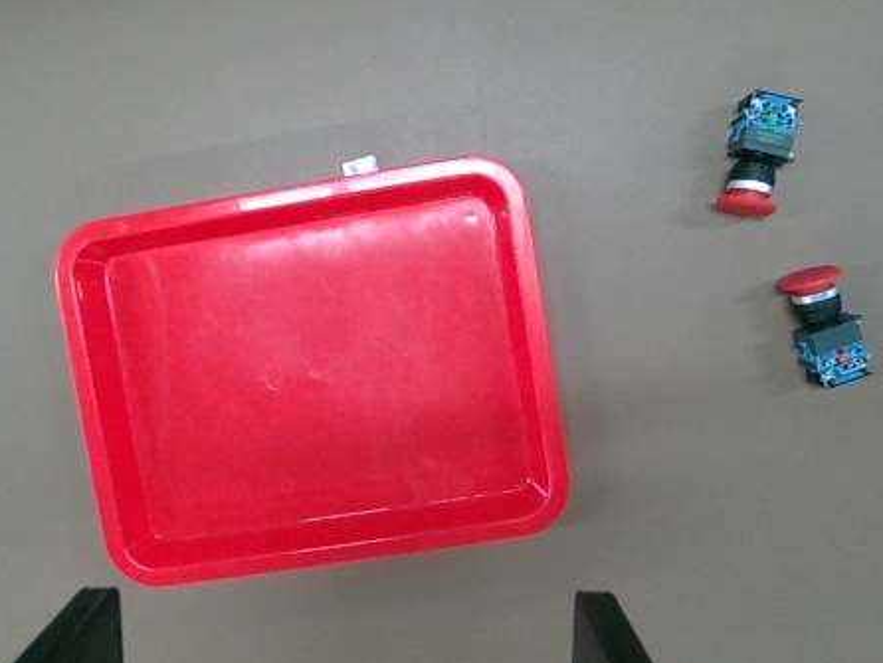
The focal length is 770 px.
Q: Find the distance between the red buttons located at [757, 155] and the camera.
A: About 51.1 cm.
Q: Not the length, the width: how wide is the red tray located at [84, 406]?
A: About 33.1 cm.
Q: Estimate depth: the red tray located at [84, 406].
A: About 53.7 cm.
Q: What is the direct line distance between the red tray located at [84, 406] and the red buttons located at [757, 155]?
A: About 49.2 cm.
